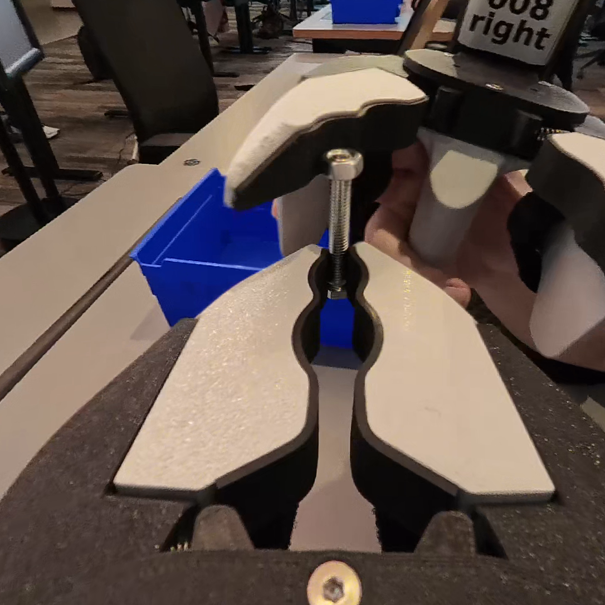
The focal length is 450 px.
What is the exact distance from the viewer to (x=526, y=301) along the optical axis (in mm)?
247

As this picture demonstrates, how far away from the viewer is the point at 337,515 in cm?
34.0

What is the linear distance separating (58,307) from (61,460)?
21.11 inches

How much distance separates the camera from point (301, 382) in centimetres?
8.2

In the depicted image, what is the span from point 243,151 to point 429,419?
0.228 ft

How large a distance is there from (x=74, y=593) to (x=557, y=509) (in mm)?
61

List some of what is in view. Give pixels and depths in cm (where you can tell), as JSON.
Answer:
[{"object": "silver hex-head bolt", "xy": [341, 205], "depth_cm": 11.5}, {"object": "blue bin", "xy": [209, 252]}]

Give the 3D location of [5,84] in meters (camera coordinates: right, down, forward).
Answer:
(-0.496, -0.372, 0.787)

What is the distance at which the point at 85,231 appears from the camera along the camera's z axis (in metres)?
0.686

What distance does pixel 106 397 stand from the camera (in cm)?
8.1

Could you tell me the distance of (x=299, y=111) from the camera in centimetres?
11.0

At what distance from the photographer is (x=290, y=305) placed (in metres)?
0.101

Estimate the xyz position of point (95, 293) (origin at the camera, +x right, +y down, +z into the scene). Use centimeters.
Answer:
(-24.4, -1.4, 56.5)

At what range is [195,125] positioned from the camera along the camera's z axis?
154.4 cm
